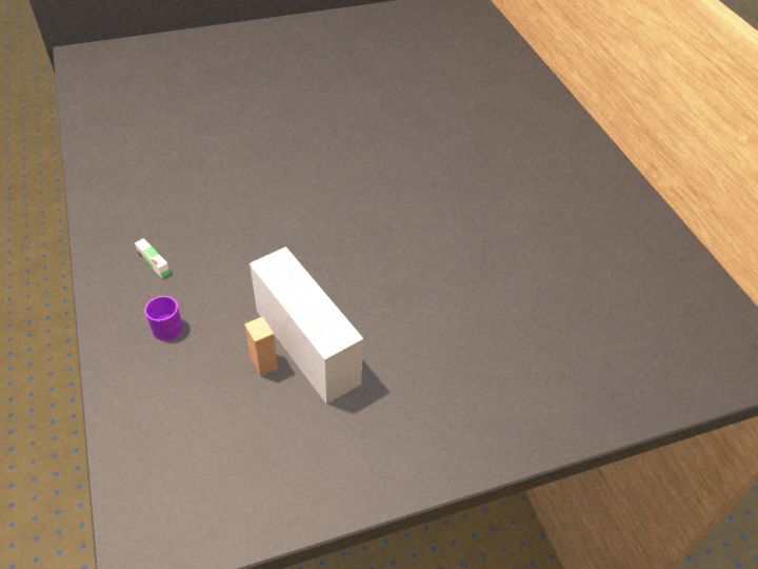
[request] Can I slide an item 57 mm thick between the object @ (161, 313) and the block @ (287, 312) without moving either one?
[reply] yes
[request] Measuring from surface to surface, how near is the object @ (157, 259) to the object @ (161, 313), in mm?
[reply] 58 mm
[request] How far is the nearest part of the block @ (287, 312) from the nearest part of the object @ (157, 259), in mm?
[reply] 119 mm
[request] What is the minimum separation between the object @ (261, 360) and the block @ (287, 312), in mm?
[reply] 17 mm
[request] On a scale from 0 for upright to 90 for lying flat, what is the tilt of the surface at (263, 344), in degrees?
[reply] 1 deg
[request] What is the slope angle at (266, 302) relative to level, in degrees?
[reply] 90 deg
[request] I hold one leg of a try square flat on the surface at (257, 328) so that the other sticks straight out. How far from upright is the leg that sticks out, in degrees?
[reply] 0 deg
